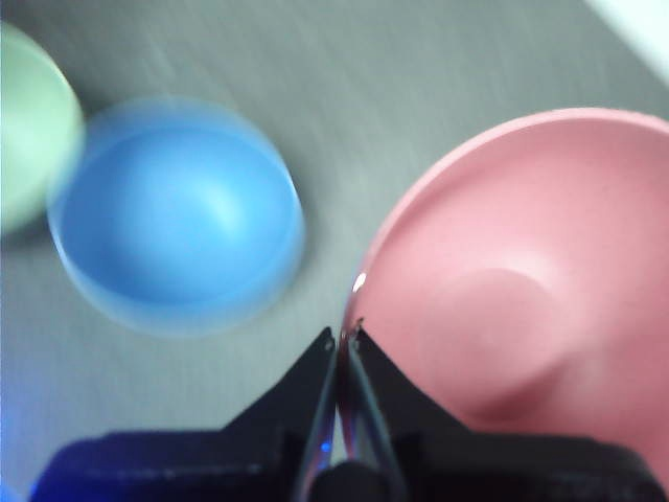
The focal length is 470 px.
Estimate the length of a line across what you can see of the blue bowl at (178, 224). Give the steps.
Actual span: about 14.5 cm
Edge pixels: (51, 230), (296, 198)
Span in the image = sqrt((296 - 51)^2 + (230 - 198)^2) = 247 px
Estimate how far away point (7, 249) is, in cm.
32.8
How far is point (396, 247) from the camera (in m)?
0.158
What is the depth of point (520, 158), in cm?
15.2
